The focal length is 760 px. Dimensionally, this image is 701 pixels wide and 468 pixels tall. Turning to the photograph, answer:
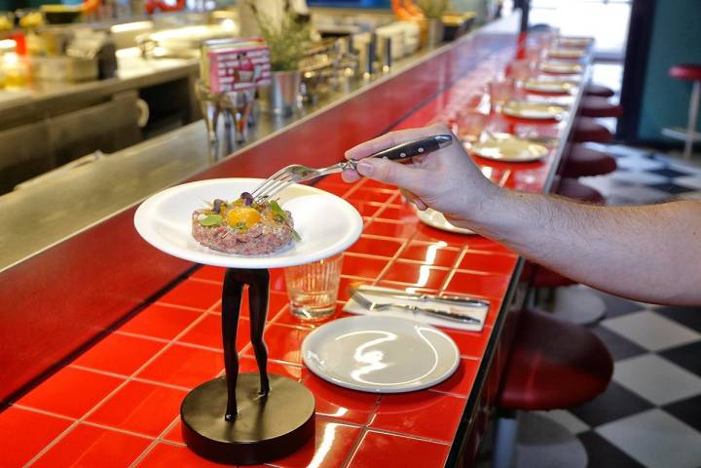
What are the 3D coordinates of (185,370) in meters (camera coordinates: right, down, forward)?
(-0.30, 0.25, 1.38)

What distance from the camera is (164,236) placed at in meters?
1.00

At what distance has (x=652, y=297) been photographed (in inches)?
57.7

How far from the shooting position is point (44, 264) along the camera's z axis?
52.6 inches

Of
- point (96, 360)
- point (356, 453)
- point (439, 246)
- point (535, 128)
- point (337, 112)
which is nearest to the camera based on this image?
point (356, 453)

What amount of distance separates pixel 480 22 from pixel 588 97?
3.73 ft

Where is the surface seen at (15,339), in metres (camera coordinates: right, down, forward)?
(-0.58, 0.18, 1.31)

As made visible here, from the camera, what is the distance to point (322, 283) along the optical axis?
1.56 m

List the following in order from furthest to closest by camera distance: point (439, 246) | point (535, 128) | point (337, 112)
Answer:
point (535, 128) > point (337, 112) > point (439, 246)

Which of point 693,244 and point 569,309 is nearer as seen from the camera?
point 693,244

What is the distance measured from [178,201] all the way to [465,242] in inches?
43.0

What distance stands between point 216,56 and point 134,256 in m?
0.64

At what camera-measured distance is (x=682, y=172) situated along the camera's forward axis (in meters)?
6.63

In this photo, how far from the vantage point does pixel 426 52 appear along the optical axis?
4.20 metres

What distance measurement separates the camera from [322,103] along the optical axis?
270cm

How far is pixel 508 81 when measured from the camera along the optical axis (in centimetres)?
376

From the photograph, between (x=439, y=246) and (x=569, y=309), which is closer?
(x=439, y=246)

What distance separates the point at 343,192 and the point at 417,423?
131 centimetres

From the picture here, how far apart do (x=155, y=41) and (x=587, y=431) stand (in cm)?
372

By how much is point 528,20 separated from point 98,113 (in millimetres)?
5699

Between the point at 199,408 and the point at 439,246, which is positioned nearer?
the point at 199,408

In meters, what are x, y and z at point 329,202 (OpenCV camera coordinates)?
(-0.03, -0.05, 1.19)

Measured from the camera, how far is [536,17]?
8.55 m
